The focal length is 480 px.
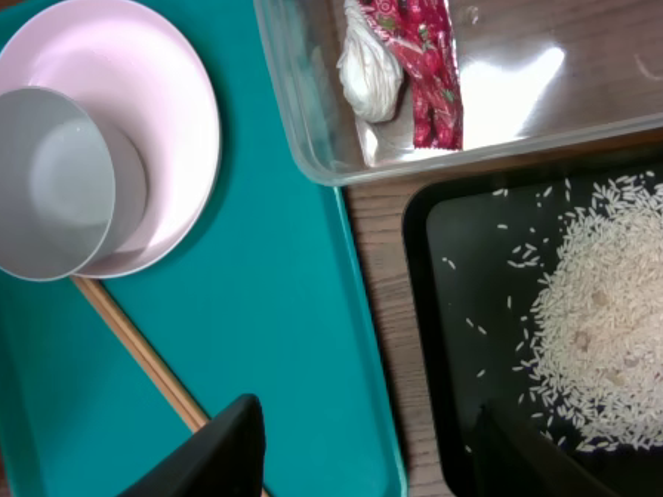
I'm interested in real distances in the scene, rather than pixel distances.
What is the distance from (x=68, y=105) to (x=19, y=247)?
0.10 m

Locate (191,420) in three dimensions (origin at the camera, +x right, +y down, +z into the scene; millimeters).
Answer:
(-98, 122, 346)

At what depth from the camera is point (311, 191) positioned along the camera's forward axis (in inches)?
12.39

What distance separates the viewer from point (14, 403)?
1.276 ft

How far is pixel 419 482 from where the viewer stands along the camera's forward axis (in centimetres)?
31.0

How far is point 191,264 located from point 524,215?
22.4 cm

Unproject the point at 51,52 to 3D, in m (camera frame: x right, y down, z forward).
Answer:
(-0.195, -0.137, 0.348)

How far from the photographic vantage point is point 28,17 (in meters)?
0.35

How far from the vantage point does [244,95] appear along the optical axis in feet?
1.06

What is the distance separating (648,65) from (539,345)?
0.567ft

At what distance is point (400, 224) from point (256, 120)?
0.386 feet

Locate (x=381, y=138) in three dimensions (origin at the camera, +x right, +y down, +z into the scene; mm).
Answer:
(31, -69, 299)

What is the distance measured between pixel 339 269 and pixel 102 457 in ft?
0.78

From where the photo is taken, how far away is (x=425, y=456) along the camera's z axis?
0.31 metres

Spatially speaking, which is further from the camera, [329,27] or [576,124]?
[329,27]

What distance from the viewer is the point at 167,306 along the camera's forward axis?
1.148ft

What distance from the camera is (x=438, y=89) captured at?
26.3 cm

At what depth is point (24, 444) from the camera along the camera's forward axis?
1.275ft

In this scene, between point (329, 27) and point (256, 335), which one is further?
point (256, 335)

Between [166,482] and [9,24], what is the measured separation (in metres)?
0.41
